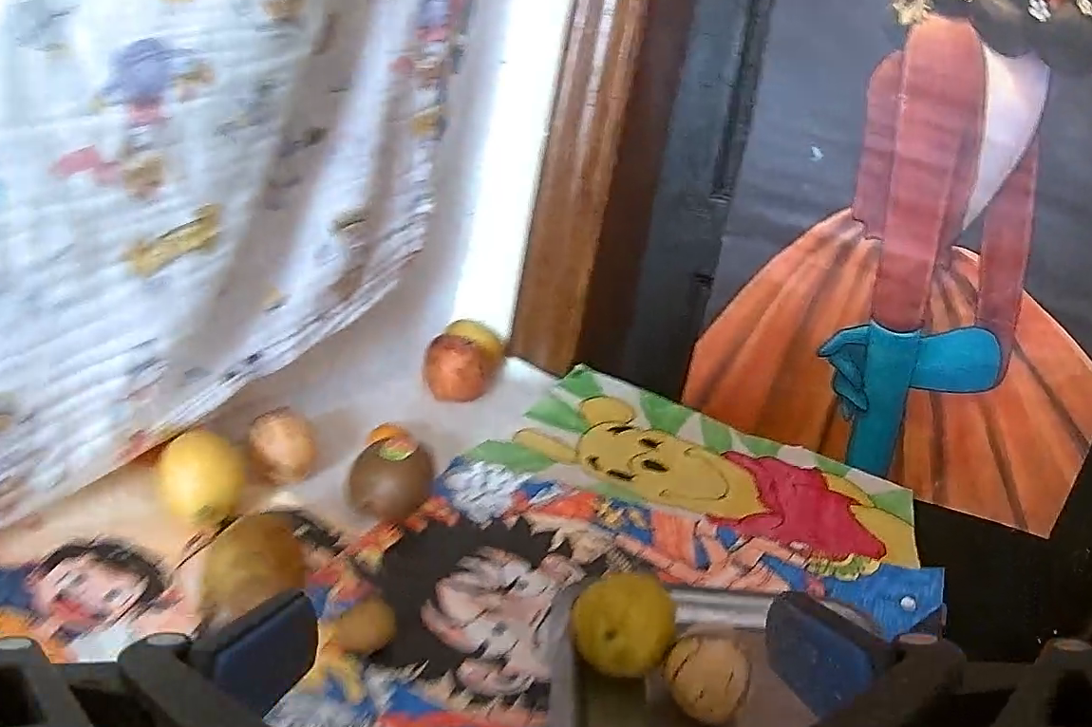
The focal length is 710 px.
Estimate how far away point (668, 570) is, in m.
0.446
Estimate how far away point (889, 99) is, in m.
0.728
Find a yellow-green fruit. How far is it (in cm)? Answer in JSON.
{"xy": [622, 618], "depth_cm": 33.0}
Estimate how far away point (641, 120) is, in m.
0.760
